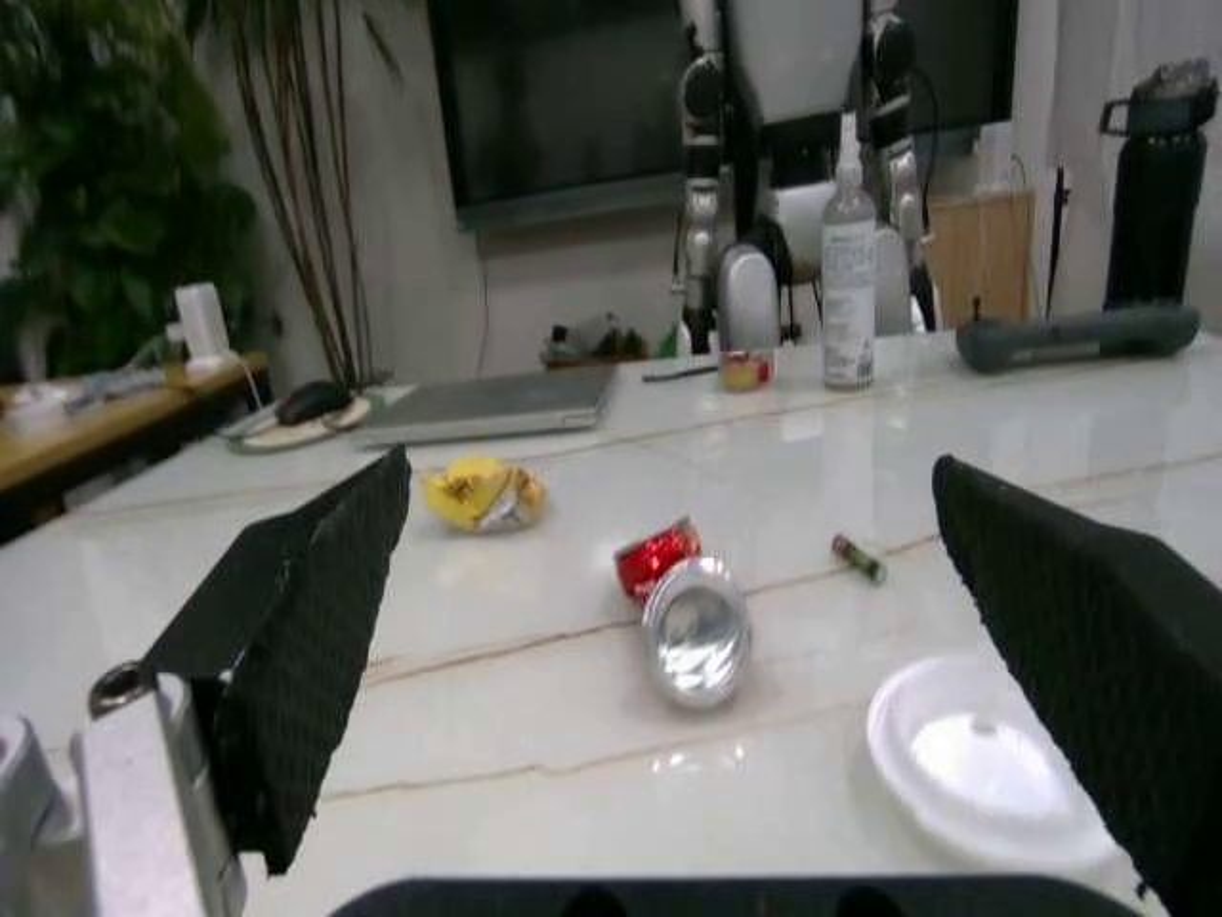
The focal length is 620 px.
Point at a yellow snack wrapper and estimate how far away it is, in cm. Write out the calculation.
Position in the image: (482, 495)
Endpoints: (426, 494), (545, 494)
Apparent size = 545 - 426 = 119 px
Actual size ≈ 10.0 cm
Distance = focal length × actual size / apparent size = 620 × 10.0 / 119 = 52.1 cm
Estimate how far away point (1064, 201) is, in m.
1.872
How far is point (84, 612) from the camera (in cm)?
50.8
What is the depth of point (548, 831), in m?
0.275
